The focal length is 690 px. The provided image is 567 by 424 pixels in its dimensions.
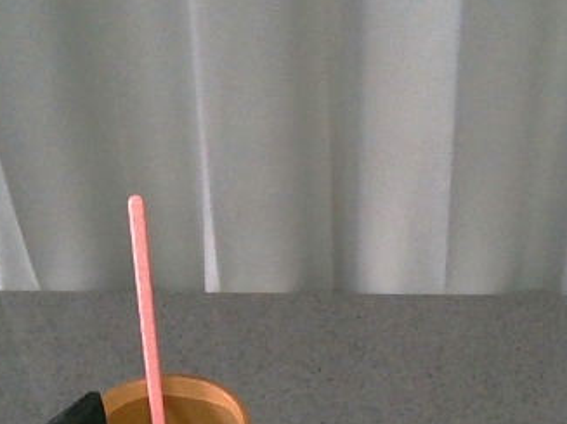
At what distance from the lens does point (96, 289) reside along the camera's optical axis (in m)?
0.678

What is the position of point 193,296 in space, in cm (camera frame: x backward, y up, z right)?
(-65.1, -8.0, -8.4)

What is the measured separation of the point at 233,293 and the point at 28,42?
0.276 meters

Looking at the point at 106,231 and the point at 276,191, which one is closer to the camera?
the point at 276,191

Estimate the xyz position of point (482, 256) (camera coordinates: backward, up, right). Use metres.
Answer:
(-0.625, -0.042, 0.183)

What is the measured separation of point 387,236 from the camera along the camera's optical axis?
626 mm

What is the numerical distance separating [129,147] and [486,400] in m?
0.373

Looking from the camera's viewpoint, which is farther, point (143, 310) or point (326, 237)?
point (326, 237)

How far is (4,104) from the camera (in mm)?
578

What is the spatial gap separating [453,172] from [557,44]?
0.424 ft

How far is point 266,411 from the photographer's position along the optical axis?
1.662 feet

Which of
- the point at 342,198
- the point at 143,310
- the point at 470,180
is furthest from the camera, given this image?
the point at 342,198

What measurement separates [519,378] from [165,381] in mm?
307

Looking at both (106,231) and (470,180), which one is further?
(106,231)

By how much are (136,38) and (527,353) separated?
16.33 inches

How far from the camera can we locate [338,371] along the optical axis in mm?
544

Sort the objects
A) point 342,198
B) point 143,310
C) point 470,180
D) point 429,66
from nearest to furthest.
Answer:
1. point 143,310
2. point 429,66
3. point 470,180
4. point 342,198

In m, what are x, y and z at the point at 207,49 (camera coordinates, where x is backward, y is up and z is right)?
(-0.551, 0.126, -0.059)

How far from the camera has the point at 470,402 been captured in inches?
19.77

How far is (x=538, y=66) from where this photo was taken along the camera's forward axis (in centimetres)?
55.1

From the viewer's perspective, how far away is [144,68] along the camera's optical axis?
1.958ft

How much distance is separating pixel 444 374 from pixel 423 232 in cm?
13.7

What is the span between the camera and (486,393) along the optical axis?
51.1cm
